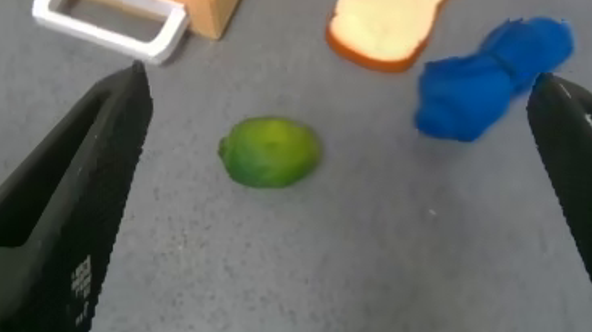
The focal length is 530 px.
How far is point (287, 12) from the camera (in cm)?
56.1
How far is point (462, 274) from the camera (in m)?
0.45
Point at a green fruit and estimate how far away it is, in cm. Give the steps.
Position in the image: (268, 150)
Edges: (218, 153), (320, 153)
Size in pixels = 320 − 218 = 102 px
Physical size ≈ 8.7 cm
Depth = focal length × physical size / size in pixels = 530 × 8.7 / 102 = 45.2 cm
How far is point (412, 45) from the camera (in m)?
0.53
